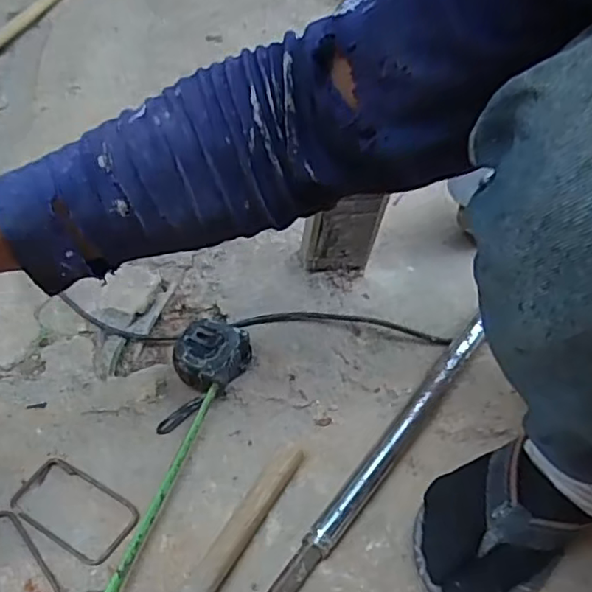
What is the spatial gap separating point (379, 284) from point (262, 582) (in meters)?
0.377

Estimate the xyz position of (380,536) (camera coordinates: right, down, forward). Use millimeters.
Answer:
(78, 228, 532)

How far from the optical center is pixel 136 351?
0.640 metres

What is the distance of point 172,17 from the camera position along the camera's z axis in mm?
1071

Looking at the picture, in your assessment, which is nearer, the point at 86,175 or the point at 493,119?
the point at 493,119

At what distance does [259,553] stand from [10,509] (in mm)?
247

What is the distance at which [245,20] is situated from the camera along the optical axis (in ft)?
3.487

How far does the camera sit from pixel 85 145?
327 mm

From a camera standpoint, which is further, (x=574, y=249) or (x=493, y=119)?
(x=493, y=119)

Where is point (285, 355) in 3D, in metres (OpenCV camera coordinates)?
(-0.016, 0.071, 0.651)

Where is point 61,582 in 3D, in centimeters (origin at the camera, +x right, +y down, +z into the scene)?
(-21.5, 26.2, 46.5)

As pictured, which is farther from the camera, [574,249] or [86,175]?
[86,175]

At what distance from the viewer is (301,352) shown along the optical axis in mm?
659

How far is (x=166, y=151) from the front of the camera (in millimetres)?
330

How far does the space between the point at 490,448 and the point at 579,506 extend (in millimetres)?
110

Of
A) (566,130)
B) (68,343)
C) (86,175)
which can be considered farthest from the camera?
(68,343)

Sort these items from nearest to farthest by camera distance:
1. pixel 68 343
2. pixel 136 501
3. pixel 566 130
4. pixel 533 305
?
pixel 566 130 < pixel 533 305 < pixel 136 501 < pixel 68 343

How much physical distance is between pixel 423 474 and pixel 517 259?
1.302 feet

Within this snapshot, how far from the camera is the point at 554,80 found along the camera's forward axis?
0.729 feet

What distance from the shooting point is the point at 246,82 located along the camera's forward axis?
347mm

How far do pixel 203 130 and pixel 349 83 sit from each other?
3.15 inches

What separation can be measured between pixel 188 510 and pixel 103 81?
68.2 cm

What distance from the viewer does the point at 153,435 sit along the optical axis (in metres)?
0.572
